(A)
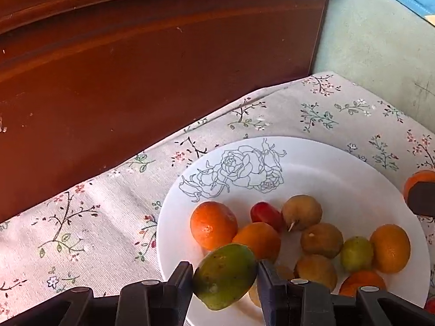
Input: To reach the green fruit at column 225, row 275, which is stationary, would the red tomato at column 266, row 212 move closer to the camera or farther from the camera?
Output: closer
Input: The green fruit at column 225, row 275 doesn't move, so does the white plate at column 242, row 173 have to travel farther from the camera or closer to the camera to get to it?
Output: closer
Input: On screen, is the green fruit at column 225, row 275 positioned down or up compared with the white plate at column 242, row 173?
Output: down
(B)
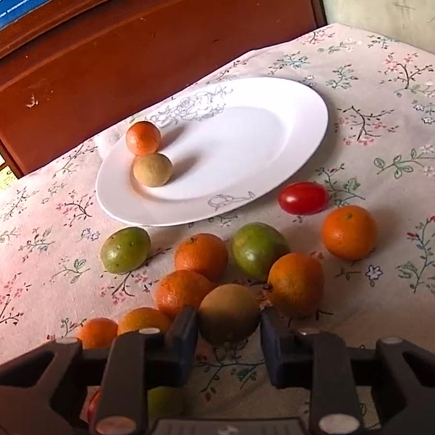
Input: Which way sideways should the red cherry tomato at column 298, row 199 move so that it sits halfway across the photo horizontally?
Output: left
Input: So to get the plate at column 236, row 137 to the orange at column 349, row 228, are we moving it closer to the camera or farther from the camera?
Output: closer
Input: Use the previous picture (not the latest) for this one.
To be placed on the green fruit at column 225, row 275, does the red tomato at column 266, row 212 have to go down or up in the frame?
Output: down
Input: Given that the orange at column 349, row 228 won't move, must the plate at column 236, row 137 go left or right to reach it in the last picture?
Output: right
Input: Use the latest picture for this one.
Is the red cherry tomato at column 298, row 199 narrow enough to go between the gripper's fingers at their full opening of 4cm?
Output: yes
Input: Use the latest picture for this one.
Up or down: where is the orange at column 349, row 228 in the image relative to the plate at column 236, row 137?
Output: down
